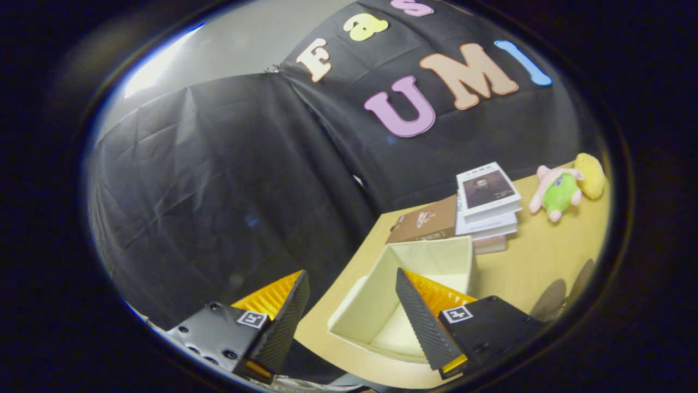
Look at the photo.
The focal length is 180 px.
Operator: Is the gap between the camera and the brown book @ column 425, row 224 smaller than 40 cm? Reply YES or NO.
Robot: NO.
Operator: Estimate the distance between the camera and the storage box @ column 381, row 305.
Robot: Around 32.5 cm.
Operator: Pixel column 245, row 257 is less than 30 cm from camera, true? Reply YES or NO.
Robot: NO.
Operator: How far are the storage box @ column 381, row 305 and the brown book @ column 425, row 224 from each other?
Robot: Around 33.8 cm.
